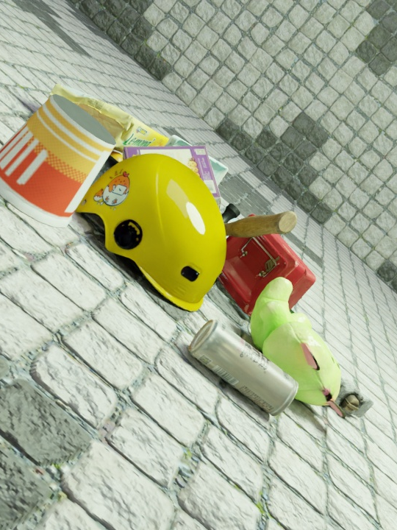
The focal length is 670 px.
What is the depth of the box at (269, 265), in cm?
114.7
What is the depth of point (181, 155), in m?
1.117
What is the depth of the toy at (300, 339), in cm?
97.0
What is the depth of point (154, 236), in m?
0.892
